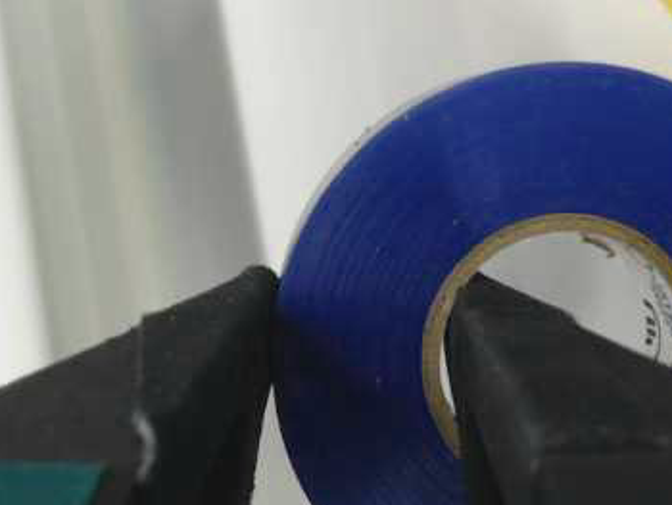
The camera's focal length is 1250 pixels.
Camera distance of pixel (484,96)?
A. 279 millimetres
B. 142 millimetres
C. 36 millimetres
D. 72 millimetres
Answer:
B
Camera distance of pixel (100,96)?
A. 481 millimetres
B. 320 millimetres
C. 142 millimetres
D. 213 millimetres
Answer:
D
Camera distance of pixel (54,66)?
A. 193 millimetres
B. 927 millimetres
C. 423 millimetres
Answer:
A
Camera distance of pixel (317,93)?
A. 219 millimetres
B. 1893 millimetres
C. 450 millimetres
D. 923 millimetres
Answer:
A
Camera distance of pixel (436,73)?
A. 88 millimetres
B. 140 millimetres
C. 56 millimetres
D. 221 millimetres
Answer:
D
